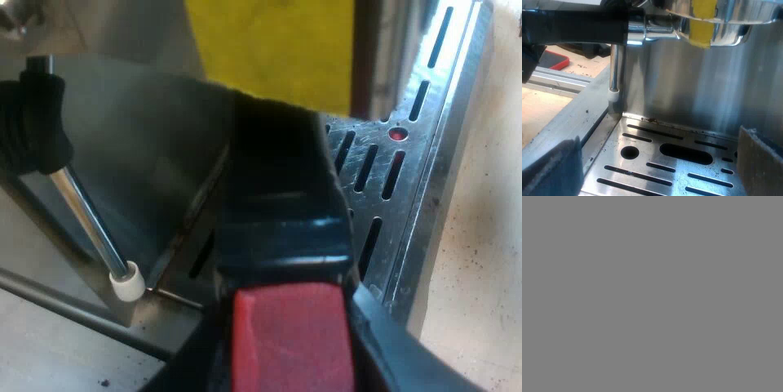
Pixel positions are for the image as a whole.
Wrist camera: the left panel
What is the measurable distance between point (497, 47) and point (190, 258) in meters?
0.321

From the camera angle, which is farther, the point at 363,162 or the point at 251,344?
the point at 363,162

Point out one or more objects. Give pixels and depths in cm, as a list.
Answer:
- wand (85, 216): 18.3 cm
- black grip (33, 123): 14.1 cm

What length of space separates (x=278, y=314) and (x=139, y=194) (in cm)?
16.0

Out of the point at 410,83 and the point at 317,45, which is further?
the point at 410,83

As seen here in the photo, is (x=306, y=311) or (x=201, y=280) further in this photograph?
(x=201, y=280)

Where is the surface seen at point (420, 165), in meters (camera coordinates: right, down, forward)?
(0.087, -0.024, 0.282)

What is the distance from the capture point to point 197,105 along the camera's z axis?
0.261 m

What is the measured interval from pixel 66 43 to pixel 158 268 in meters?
0.179

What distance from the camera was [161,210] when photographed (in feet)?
0.825

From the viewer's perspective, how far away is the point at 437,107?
0.304 metres

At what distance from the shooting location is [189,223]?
0.892 feet

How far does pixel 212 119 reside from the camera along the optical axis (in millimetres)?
278

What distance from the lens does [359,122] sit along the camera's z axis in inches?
11.99

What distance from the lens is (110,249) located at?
0.659ft

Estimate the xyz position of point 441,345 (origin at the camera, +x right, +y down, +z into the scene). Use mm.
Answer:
(97, 76, 278)

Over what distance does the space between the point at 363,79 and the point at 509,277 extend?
0.894 feet

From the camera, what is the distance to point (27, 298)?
0.260m
